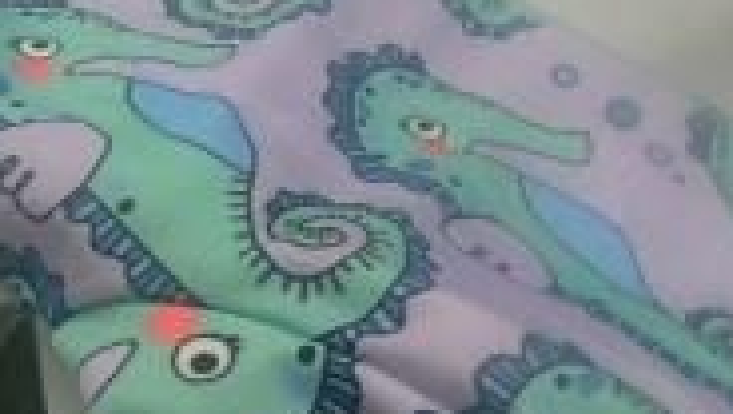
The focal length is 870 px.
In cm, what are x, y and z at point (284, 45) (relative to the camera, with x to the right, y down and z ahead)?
(-1.8, -3.5, 19.6)

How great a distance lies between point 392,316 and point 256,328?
0.021m

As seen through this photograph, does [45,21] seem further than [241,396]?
Yes

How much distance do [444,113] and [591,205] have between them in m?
0.039

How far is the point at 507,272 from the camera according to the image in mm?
175

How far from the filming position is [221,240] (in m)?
0.140

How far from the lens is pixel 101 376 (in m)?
0.130

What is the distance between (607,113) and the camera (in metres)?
0.215

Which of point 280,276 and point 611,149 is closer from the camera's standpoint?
point 280,276

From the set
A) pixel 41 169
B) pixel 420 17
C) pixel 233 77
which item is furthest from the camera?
pixel 420 17

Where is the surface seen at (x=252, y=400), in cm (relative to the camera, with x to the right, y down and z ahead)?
(-1.7, 2.8, 12.5)

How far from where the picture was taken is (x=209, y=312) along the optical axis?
0.134 meters

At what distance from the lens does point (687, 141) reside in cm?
22.1

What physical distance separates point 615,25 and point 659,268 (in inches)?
4.31

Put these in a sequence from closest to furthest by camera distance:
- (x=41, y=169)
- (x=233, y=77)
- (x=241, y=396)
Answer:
(x=241, y=396), (x=41, y=169), (x=233, y=77)

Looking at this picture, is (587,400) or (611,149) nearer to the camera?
(587,400)

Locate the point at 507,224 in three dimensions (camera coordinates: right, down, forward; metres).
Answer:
(0.030, 0.004, 0.184)

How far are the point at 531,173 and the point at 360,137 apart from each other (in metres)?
0.040

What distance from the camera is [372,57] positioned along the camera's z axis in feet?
0.671

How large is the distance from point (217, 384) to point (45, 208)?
0.146 ft

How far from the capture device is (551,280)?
0.582 feet

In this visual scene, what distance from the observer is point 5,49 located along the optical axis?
18.0 centimetres

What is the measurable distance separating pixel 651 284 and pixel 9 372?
0.481ft
